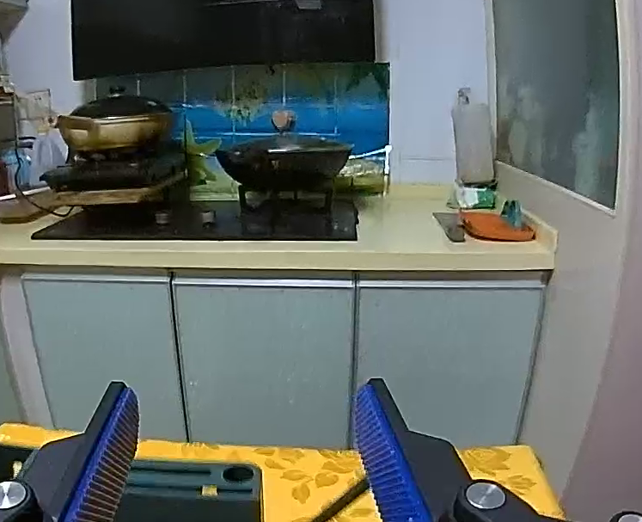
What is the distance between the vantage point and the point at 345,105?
145.0 centimetres

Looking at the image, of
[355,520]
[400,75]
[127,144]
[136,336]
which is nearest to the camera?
[355,520]

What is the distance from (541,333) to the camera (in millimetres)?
1005

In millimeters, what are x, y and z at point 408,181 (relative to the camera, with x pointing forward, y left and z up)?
(1503, -254, 228)

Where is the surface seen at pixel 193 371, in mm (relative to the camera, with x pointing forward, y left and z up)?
(1086, 266, -236)

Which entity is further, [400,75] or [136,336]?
[400,75]

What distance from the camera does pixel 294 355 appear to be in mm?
1057

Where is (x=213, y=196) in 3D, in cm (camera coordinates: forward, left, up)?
(143.5, 29.4, 17.9)

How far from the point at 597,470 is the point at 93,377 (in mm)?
1066

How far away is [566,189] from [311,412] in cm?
68.5

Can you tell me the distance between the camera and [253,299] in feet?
3.37

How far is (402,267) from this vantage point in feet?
3.26

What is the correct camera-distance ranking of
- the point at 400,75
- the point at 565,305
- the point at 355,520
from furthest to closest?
1. the point at 400,75
2. the point at 565,305
3. the point at 355,520

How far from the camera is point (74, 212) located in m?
1.37

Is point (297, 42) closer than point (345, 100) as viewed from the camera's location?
Yes

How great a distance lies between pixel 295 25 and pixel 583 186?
32.49 inches

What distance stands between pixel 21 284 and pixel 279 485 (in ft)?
2.77

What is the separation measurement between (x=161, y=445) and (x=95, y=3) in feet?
4.10

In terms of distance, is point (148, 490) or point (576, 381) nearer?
point (148, 490)

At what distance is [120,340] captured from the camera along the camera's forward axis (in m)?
1.07

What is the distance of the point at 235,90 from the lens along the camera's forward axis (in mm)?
1453

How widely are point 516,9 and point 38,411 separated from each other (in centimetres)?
154.2

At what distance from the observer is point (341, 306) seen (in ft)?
3.35
